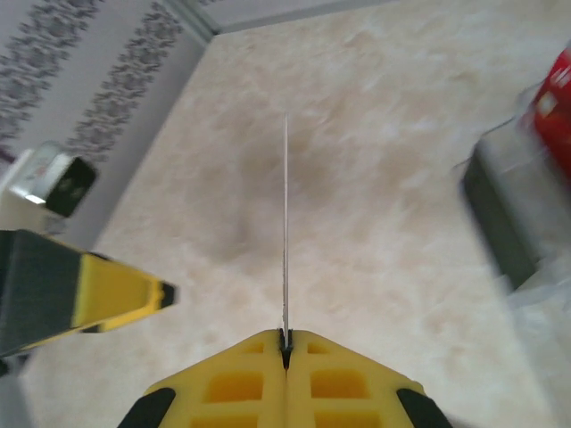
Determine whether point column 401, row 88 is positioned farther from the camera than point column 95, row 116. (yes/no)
No
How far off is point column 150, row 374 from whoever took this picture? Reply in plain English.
Estimated at 40.3 cm.
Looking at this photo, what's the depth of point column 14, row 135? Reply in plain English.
About 55.6 cm.
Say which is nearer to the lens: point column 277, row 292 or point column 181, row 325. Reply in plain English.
That's point column 277, row 292.
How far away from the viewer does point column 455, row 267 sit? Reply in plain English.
It's roughly 25.8 cm from the lens.
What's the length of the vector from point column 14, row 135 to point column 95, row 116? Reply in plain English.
Roughly 12.8 cm.
